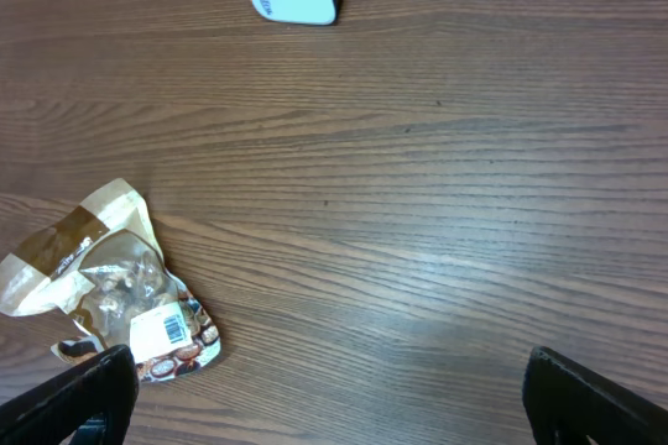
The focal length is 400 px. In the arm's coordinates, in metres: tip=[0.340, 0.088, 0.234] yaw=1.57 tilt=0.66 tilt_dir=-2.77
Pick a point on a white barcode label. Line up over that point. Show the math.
White barcode label: at (160, 329)
Going straight down, the gripper lands at: (411, 315)
Gap right in the image ~ -0.214 m
Gap up in the image ~ -0.015 m
Image right, in the arm's axes = (cos(yaw), sin(yaw)) = (cos(1.57), sin(1.57)) = (0.001, 1.000)
Image up, in the arm's axes = (-sin(yaw), cos(yaw)) = (-1.000, 0.001)
Move = gap right * image right + gap up * image up = -0.214 * (0.001, 1.000) + (-0.015) * (-1.000, 0.001) = (0.015, -0.214) m
Target = tip + move = (0.340, 0.088) + (0.015, -0.214) = (0.355, -0.126) m
Length of the move = sqrt(0.015**2 + (-0.214)**2) = 0.215 m
Lined up before the move (within 0.02 m)? 0.215 >= 0.02, so no
